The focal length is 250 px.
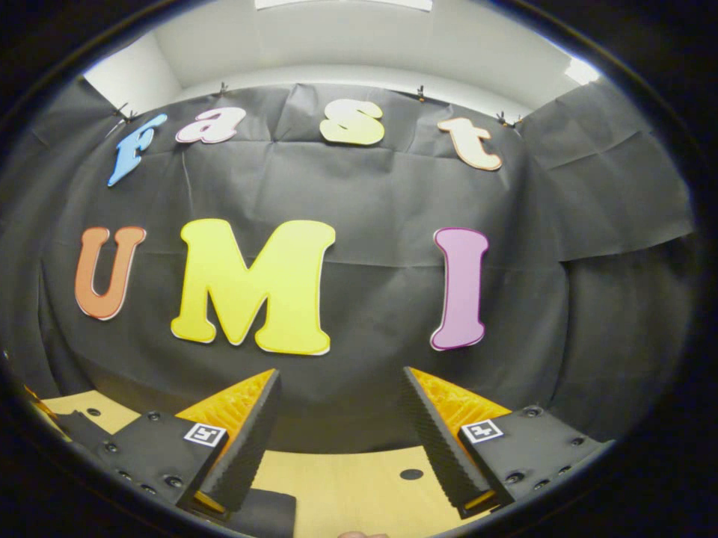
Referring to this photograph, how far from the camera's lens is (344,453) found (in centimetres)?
45.4

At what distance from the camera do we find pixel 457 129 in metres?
0.714

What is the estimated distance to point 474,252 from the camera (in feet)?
1.783

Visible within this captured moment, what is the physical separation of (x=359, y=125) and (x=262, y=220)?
500 mm

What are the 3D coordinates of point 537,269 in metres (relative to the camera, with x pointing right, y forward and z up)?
(0.544, 0.585, 0.003)

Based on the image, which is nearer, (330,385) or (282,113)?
(330,385)

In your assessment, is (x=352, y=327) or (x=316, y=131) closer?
(x=352, y=327)

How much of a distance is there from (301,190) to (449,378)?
2.136 ft

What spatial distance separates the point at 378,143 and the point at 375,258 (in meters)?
0.447

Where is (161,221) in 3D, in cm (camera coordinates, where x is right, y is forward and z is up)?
(-52.2, 46.9, 15.0)

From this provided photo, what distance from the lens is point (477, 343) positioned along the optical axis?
0.525 metres

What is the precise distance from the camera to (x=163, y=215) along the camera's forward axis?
475 millimetres

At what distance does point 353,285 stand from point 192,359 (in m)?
0.419

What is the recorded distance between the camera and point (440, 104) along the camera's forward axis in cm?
78.9

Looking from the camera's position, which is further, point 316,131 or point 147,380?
point 316,131

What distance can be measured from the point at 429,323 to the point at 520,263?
35.6 cm

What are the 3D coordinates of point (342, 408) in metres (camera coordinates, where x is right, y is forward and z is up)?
(-0.031, 0.456, -0.355)

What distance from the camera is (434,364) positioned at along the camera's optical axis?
503 millimetres

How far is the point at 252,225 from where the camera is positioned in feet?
1.716

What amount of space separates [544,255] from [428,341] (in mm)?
500

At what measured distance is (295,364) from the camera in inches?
17.71
